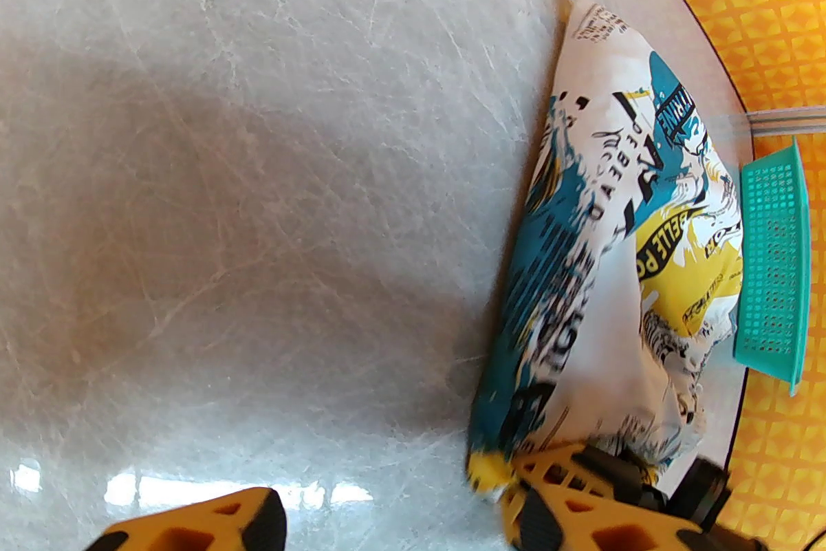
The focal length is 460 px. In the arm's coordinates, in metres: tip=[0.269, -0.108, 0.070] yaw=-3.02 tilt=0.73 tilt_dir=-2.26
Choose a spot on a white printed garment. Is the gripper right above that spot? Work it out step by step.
White printed garment: at (590, 317)
Going straight down, the gripper lands at: (263, 410)
Error right in the picture ≈ 0.123 m
Error up in the picture ≈ 0.027 m
Picture right, in the arm's axes = (cos(yaw), sin(yaw)) = (cos(-3.02), sin(-3.02)) = (-0.993, -0.121)
Picture up, in the arm's axes = (-sin(yaw), cos(yaw)) = (0.121, -0.993)
Move = error right × picture right + error up × picture up = 0.123 × (-0.993, -0.121) + 0.027 × (0.121, -0.993) = (-0.119, -0.042) m
Goal = tip + move = (0.269, -0.108) + (-0.119, -0.042) = (0.150, -0.150) m
Length of the move = √((-0.119)² + (-0.042)²) = 0.126 m
Lined up (within 0.02 m)? 0.126 ≥ 0.02, so no
